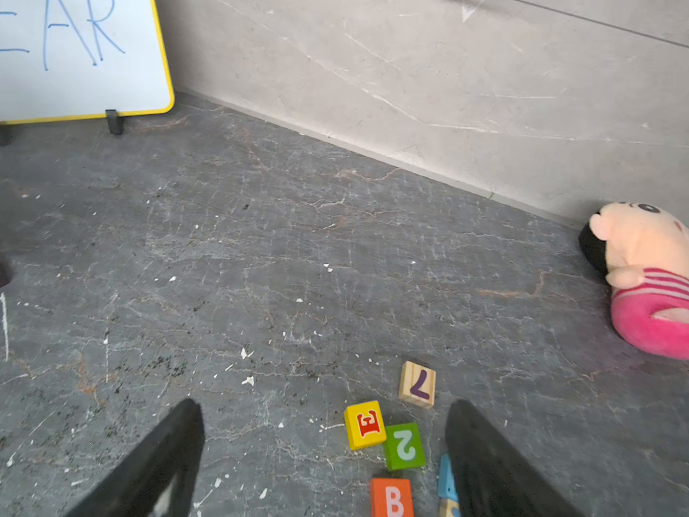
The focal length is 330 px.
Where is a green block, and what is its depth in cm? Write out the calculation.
Pixel: (405, 454)
Edges: (385, 449), (422, 444)
Span in pixels = √((422 - 385)² + (449 - 444)²) = 37 px
Real span ≈ 3.2 cm
Depth = focal length · real span / span in pixels = 330 · 3.2 / 37 = 28.5 cm
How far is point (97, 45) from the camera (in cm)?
43.3
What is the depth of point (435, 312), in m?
0.375
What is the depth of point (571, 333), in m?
0.384
